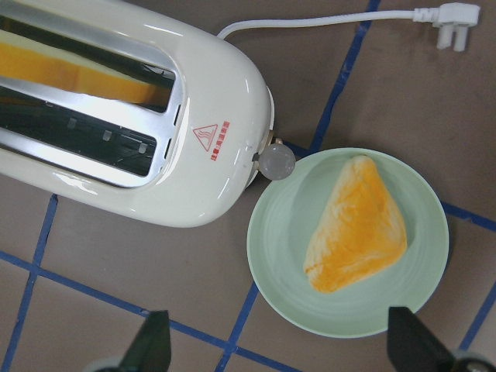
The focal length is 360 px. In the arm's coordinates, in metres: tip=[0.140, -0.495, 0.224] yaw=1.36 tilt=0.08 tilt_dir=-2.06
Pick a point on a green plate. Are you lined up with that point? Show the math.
Green plate: pixel (288, 211)
Spot straight below the gripper: (277, 222)
Offset right in the image ≈ 0.012 m
Offset up in the image ≈ 0.011 m
Image right, in the arm's axes = (cos(yaw), sin(yaw)) = (cos(1.36), sin(1.36)) = (0.209, 0.978)
Image up, in the arm's axes = (-sin(yaw), cos(yaw)) = (-0.978, 0.209)
Move = offset right · image right + offset up · image up = 0.012 · (0.209, 0.978) + 0.011 · (-0.978, 0.209) = (-0.008, 0.014) m
New position = tip + move = (0.140, -0.495) + (-0.008, 0.014) = (0.132, -0.481) m
Distance to move = √((-0.008)² + 0.014²) = 0.016 m
Lined up (within 0.02 m)? 0.016 < 0.02, so yes
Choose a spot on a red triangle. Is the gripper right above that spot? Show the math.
Red triangle: pixel (205, 133)
Spot straight below the gripper: (277, 222)
Offset right in the image ≈ -0.041 m
Offset up in the image ≈ 0.084 m
Image right, in the arm's axes = (cos(yaw), sin(yaw)) = (cos(1.36), sin(1.36)) = (0.209, 0.978)
Image up, in the arm's axes = (-sin(yaw), cos(yaw)) = (-0.978, 0.209)
Move = offset right · image right + offset up · image up = -0.041 · (0.209, 0.978) + 0.084 · (-0.978, 0.209) = (-0.091, -0.023) m
New position = tip + move = (0.140, -0.495) + (-0.091, -0.023) = (0.049, -0.518) m
Distance to move = √((-0.091)² + (-0.023)²) = 0.094 m
Lined up (within 0.02 m)? 0.094 ≥ 0.02, so no
